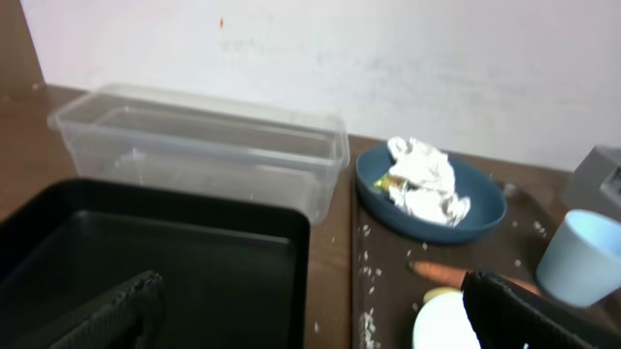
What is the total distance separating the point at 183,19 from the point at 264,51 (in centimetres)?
14.4

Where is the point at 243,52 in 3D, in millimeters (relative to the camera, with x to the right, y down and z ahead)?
(-124, -216, 554)

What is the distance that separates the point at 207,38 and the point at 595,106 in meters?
0.710

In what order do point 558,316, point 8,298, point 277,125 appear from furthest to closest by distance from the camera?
point 277,125
point 8,298
point 558,316

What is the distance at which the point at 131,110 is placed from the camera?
0.428 m

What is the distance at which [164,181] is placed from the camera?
34.0cm

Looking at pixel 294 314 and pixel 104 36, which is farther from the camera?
pixel 104 36

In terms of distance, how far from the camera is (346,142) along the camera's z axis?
1.222 ft

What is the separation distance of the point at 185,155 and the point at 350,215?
8.41 inches

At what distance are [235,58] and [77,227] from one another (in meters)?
0.368

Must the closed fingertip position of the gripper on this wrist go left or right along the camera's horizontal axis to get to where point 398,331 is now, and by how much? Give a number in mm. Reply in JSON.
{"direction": "right", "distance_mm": 78}

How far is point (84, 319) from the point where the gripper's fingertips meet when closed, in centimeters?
5.6

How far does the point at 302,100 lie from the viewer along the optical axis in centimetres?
59.4

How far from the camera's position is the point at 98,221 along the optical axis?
0.336m

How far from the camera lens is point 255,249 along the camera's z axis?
33.8 cm

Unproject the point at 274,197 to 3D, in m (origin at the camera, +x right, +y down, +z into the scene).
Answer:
(-0.044, 0.025, 0.357)

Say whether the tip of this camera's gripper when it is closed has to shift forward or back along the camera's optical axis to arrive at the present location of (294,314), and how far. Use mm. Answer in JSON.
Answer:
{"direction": "forward", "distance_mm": 183}

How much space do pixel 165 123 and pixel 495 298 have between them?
453mm

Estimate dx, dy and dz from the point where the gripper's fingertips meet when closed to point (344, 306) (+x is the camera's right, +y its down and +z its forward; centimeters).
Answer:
(3.1, 9.1, 20.3)

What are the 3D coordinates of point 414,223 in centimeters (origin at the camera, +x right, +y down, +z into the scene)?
(11.6, 5.5, 36.2)

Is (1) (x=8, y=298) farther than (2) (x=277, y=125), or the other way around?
(2) (x=277, y=125)

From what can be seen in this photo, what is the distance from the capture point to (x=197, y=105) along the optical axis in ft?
1.425

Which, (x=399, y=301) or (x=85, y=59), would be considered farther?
(x=85, y=59)

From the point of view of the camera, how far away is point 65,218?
1.068 feet

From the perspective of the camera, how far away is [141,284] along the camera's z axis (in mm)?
86

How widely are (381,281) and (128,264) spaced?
251mm

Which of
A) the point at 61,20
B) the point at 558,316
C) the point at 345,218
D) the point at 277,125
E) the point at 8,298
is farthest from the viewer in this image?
the point at 61,20
